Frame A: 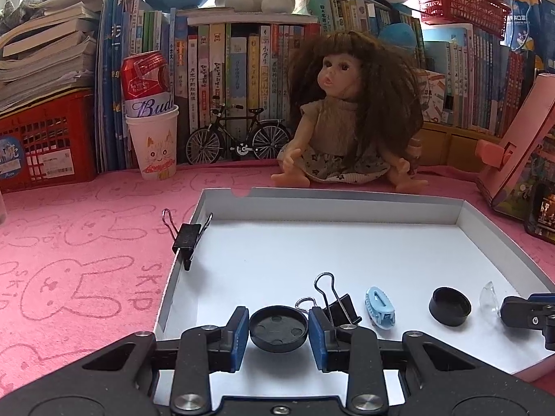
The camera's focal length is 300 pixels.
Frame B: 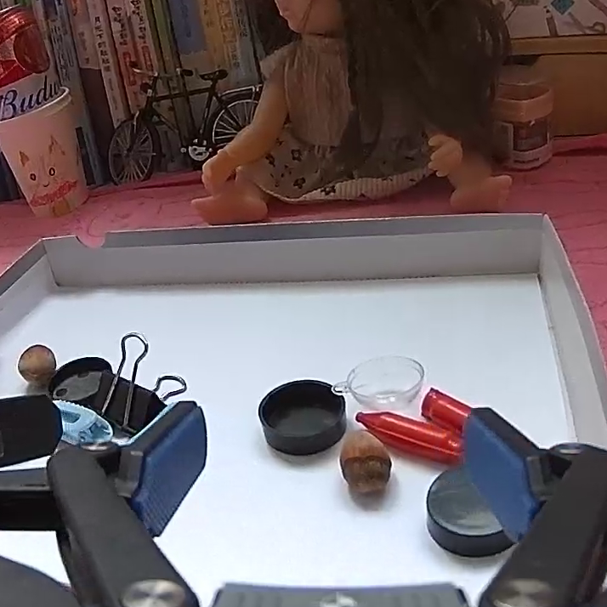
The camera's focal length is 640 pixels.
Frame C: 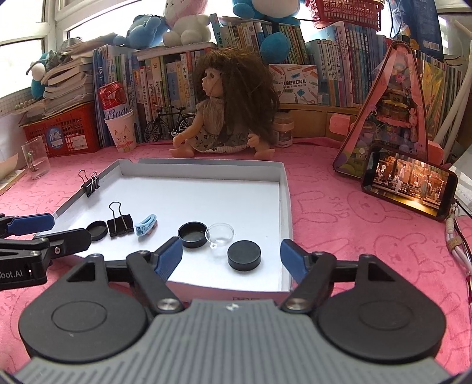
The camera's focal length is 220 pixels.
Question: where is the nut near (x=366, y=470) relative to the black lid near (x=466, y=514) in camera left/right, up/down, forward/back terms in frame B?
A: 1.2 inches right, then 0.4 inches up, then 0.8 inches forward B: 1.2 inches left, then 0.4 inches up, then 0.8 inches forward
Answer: B

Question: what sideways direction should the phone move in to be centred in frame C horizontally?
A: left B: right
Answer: A

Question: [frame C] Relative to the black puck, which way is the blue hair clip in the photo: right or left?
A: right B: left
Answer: B

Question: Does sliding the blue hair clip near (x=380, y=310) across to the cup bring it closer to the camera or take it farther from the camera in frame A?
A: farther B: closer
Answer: A

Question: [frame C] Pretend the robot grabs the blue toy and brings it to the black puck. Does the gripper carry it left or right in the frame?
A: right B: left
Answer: A

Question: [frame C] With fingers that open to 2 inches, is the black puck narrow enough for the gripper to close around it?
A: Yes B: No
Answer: A

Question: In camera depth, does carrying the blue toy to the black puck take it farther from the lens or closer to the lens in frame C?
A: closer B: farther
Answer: A

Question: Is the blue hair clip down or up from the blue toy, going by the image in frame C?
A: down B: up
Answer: A

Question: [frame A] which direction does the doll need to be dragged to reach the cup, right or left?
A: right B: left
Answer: B

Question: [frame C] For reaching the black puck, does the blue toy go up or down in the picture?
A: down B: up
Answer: A

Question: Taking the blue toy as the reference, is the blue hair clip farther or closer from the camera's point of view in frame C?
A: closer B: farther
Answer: A

